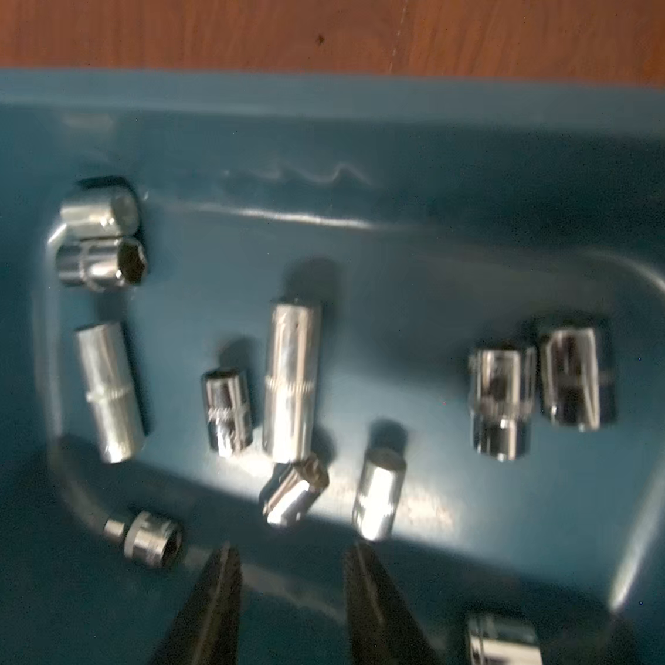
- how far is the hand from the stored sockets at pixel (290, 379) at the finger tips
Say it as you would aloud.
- Two inches
